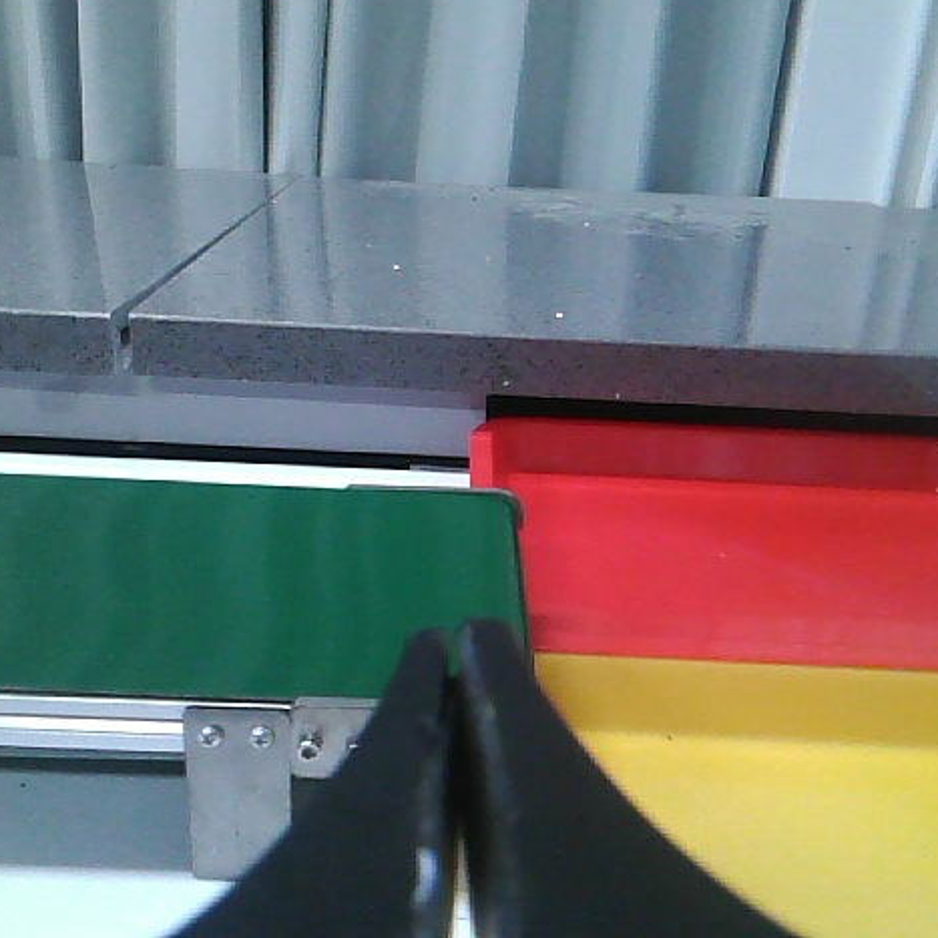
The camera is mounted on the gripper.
Q1. how far r the fingers from the yellow tray seen at x=866, y=802
(Unit: millimetres)
A1. 311 millimetres

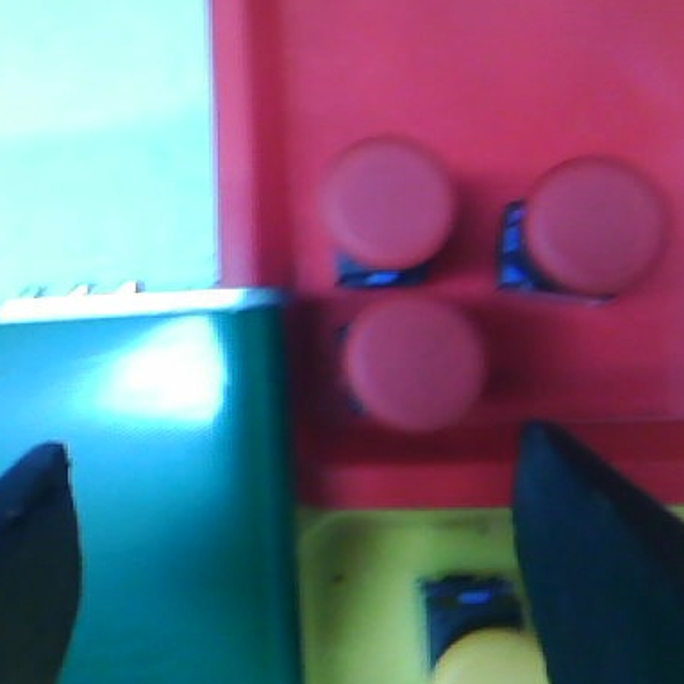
Q2. how far r the fingers from the red button seen at x=411, y=354
(Unit: millimetres)
A2. 120 millimetres

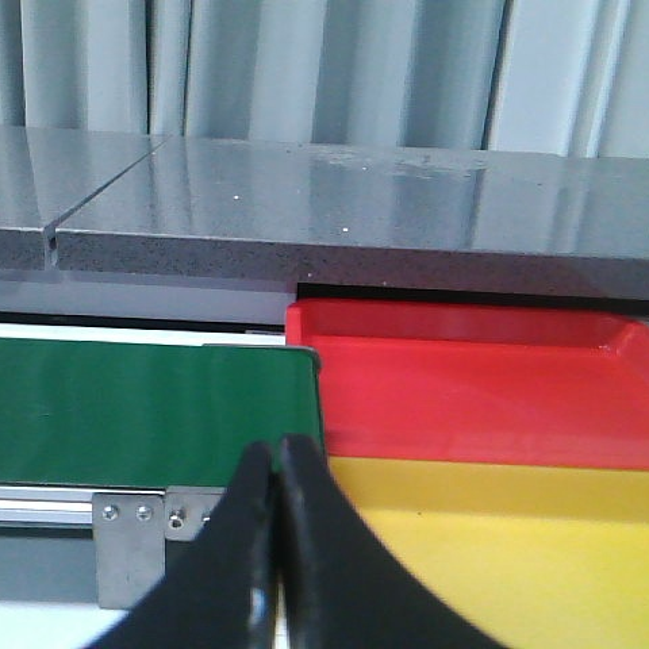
Q3. how far r the fingers from the yellow tray seen at x=553, y=557
(Unit: millimetres)
A3. 311 millimetres

